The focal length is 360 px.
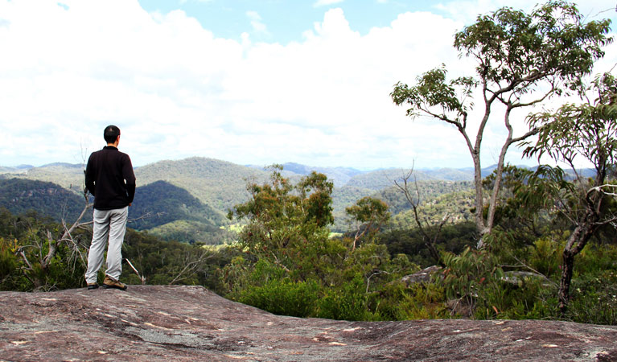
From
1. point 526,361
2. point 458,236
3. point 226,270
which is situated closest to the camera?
point 526,361

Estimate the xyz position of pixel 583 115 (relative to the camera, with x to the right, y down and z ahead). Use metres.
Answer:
(3.68, -0.88, 4.80)

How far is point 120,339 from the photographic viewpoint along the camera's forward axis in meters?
2.39

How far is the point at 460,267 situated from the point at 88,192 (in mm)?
5829

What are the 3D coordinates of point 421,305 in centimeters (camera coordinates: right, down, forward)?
(232, 255, 735)

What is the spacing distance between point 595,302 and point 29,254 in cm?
899

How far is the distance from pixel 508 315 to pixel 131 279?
31011mm

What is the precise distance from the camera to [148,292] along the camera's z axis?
192 inches

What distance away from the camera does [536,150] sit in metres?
5.21

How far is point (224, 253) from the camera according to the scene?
64.4 ft

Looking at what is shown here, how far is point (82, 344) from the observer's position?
2088 mm

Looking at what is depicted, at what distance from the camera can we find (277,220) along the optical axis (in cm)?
1705

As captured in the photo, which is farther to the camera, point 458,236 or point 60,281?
point 458,236

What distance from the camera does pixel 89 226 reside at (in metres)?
6.88

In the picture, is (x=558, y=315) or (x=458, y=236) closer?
(x=558, y=315)

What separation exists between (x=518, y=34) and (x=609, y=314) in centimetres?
1015

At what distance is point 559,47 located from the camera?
11.4 meters

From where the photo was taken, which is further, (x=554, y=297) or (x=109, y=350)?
(x=554, y=297)

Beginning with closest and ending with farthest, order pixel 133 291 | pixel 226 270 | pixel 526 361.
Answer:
pixel 526 361 → pixel 133 291 → pixel 226 270

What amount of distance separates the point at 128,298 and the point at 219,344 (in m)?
1.93

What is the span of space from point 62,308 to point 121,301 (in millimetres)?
795

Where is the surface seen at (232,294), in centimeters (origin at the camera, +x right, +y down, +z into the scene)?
(-179, 264, 839)

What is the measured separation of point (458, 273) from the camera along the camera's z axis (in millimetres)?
6109
